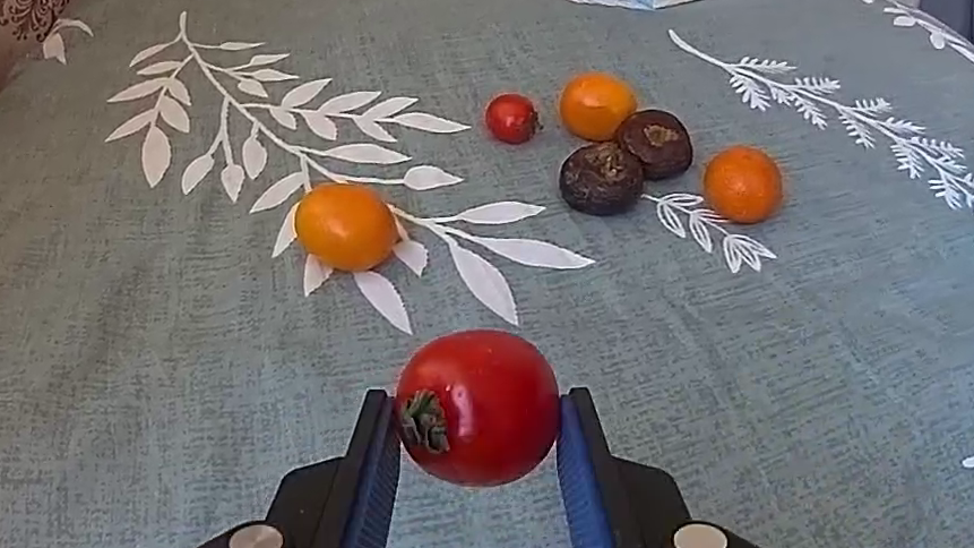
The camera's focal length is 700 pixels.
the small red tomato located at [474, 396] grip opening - 1.1 inches
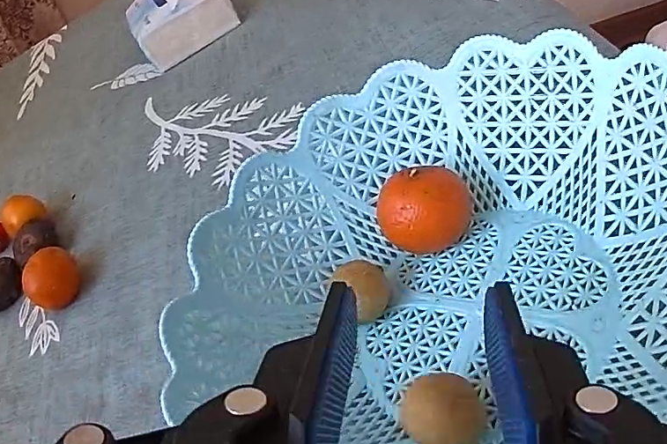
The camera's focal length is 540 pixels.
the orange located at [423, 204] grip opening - 1.5 inches
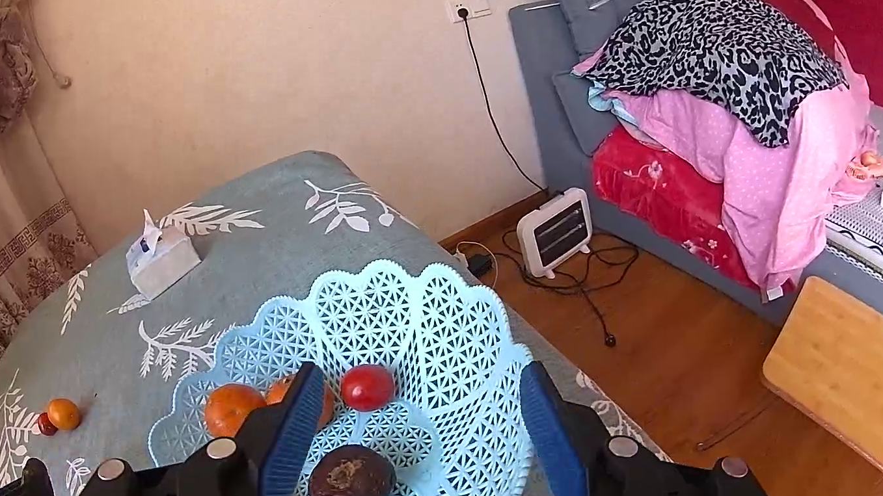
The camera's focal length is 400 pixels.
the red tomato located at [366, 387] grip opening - 1.2 inches
